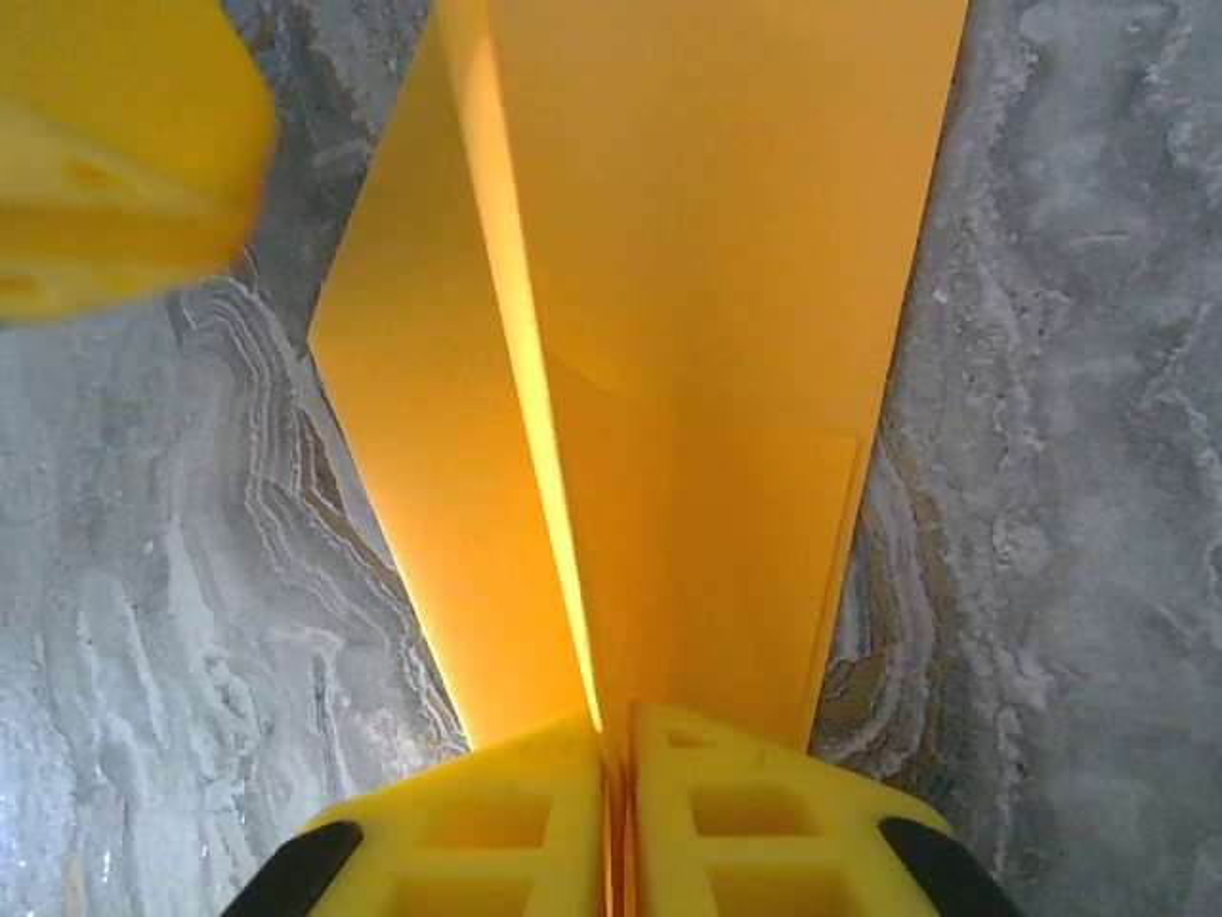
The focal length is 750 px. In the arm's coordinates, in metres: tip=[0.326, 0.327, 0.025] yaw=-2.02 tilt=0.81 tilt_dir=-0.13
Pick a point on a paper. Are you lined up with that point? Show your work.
Paper: at (707, 285)
Spot straight below the gripper: (636, 739)
Error right in the image ≈ 0.014 m
Error up in the image ≈ 0.060 m
Image right, in the arm's axes = (cos(yaw), sin(yaw)) = (cos(-2.02), sin(-2.02)) = (-0.434, -0.901)
Image up, in the arm's axes = (-sin(yaw), cos(yaw)) = (0.901, -0.434)
Move = error right × image right + error up × image up = 0.014 × (-0.434, -0.901) + 0.060 × (0.901, -0.434) = (0.048, -0.039) m
Target = tip + move = (0.326, 0.327) + (0.048, -0.039) = (0.374, 0.288) m
Length of the move = √(0.048² + (-0.039)²) = 0.062 m
Lined up (within 0.02 m)? 0.062 ≥ 0.02, so no
